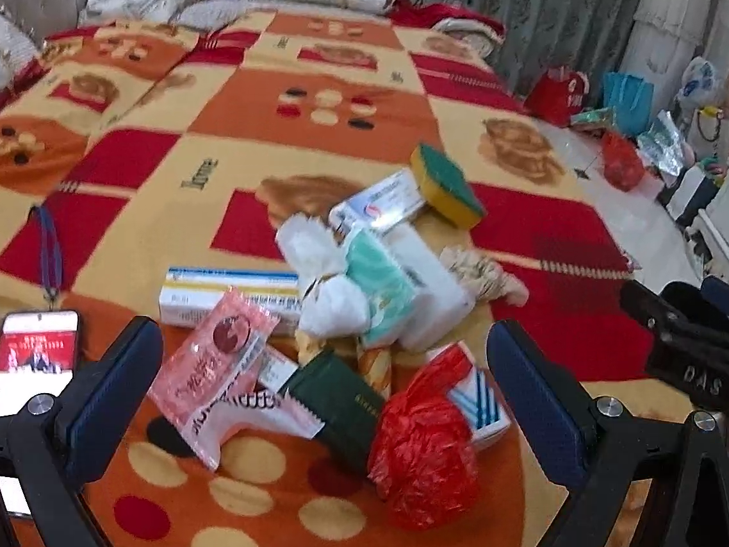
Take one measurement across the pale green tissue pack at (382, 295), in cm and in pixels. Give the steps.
Physical size ≈ 7.6 cm
Edges: (368, 229), (392, 337)
Size in the image = sqrt((392 - 368)^2 + (337 - 229)^2) = 111 px
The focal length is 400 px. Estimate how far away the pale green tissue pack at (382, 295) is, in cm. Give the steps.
Depth = focal length * physical size / size in the image = 400 * 7.6 / 111 = 27.4 cm
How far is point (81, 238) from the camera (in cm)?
31.6
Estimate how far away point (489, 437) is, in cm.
19.0
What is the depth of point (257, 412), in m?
0.183
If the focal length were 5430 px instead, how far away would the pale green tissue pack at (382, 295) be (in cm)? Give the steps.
Depth = focal length * physical size / size in the image = 5430 * 7.6 / 111 = 371.8 cm
